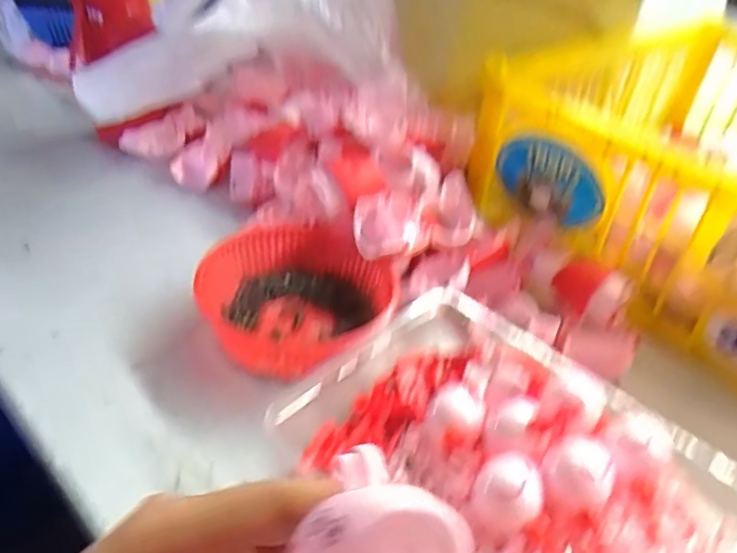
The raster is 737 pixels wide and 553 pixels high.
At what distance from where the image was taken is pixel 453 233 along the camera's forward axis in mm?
450

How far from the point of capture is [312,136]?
0.56m

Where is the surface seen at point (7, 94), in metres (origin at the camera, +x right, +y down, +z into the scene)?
(-0.477, -0.240, 0.773)

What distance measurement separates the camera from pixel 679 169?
406 mm

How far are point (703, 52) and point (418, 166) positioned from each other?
51.9cm

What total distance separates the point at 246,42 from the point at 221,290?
0.24m

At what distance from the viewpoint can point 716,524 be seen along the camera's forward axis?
30.4 centimetres

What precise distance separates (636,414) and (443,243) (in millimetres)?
189

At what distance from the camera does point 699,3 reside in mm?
936

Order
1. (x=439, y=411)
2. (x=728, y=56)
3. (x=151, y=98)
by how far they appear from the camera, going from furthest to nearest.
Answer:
(x=728, y=56) → (x=151, y=98) → (x=439, y=411)

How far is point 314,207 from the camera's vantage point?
48.2 cm

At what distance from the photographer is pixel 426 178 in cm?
47.6

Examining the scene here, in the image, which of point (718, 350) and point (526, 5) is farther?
point (526, 5)

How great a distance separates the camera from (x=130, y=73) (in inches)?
19.83

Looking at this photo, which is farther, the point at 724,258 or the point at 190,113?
the point at 190,113

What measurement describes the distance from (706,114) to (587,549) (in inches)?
27.12

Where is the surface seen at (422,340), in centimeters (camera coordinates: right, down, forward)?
(3.7, 4.4, 40.6)

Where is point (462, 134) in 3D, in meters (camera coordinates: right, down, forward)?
(0.091, -0.137, 0.564)

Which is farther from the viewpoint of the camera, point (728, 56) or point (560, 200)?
point (728, 56)

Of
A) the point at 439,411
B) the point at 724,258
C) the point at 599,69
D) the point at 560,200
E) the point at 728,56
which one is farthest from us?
the point at 728,56

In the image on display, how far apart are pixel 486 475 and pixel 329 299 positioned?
197 millimetres

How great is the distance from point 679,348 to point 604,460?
0.704 ft

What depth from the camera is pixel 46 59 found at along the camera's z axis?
0.79 m
